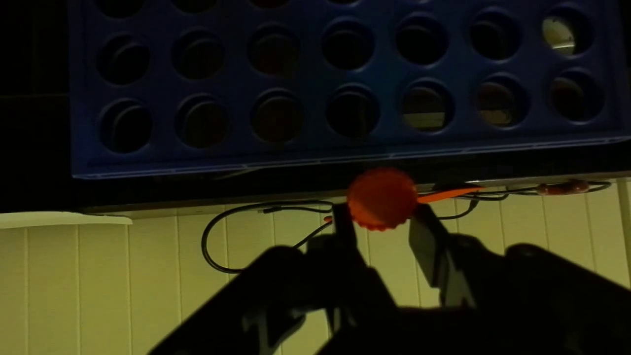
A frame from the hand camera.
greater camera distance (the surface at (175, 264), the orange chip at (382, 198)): The surface at (175, 264).
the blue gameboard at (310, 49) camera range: 0.171 m.
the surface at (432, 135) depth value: 0.168 m.
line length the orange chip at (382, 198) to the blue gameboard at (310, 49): 0.078 m.
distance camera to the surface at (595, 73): 0.171 m.
